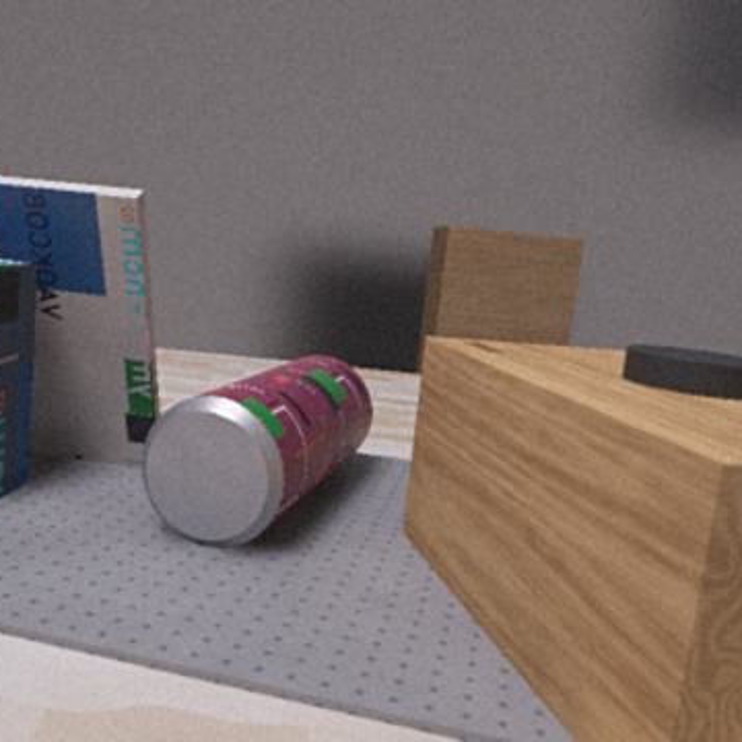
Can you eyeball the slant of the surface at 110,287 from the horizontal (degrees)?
67
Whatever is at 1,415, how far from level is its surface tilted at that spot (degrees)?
90
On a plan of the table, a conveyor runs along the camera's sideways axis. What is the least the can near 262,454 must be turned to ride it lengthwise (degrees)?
76
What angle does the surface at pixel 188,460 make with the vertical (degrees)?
0
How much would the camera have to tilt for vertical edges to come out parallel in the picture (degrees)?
9
